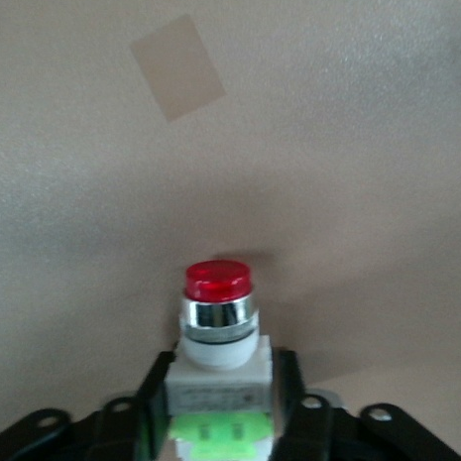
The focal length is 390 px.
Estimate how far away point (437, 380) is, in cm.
15.9
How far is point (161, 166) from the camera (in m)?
0.139
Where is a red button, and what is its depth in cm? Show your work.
Location: (215, 282)
Endpoints: (186, 281), (250, 281)
Size in the image = 250 − 186 = 64 px
Physical size ≈ 2.2 cm
Depth = focal length × physical size ÷ size in the image = 390 × 2.2 ÷ 64 = 13.4 cm
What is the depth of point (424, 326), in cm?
15.4
